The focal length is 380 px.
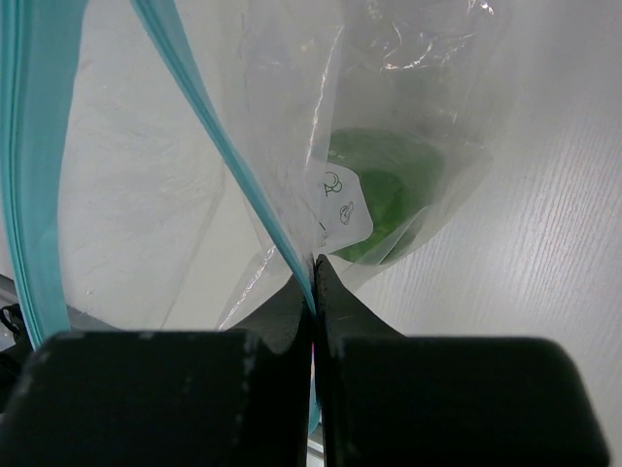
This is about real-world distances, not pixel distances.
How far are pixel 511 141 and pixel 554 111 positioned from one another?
31 mm

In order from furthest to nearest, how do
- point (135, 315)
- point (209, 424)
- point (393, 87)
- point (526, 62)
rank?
point (135, 315) > point (393, 87) > point (526, 62) > point (209, 424)

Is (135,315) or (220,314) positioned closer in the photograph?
(220,314)

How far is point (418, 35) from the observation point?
26.2 cm

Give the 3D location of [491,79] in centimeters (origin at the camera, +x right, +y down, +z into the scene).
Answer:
(13.0, -10.7, 25.2)

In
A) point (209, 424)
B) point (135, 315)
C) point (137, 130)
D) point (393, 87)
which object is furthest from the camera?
point (135, 315)

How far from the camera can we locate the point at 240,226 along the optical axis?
1.188 feet

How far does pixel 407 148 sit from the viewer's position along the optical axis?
28.2cm

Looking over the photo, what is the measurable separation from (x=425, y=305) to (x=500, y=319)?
0.189ft

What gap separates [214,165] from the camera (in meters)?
0.36

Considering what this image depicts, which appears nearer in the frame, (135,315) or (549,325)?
(549,325)

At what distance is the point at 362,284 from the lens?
1.029 feet

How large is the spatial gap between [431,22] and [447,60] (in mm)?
29

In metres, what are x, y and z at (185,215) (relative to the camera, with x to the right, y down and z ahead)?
(-0.129, -0.017, 0.391)

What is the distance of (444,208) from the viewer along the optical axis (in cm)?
28.4

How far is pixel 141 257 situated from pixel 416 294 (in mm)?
314

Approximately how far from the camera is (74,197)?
451mm

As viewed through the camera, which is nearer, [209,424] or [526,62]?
[209,424]

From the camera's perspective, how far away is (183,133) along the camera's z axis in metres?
0.37

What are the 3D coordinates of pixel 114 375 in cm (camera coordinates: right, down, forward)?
(-2.0, 1.5, 3.8)

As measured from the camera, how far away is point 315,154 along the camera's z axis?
0.29 m

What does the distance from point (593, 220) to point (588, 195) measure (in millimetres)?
18

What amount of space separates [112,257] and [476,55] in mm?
442
